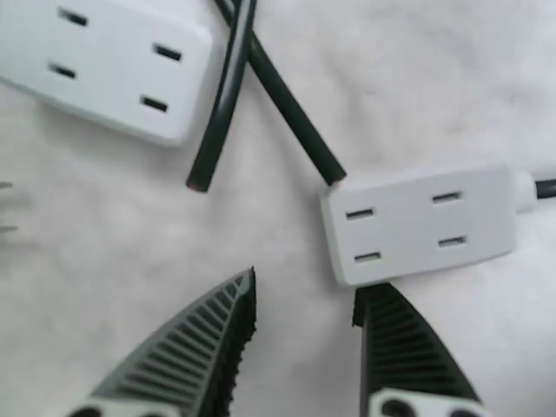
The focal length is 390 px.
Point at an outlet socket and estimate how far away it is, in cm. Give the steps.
Position in the image: (425, 221)
Opposite edges: (325, 233), (536, 191)
Apparent size = sqrt((536 - 325)^2 + (233 - 191)^2) = 215 px
True size ≈ 5.8 cm
Distance = focal length * true size / apparent size = 390 * 5.8 / 215 = 10.5 cm
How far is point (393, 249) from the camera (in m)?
0.106
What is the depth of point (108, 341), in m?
0.132
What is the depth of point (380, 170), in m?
0.108
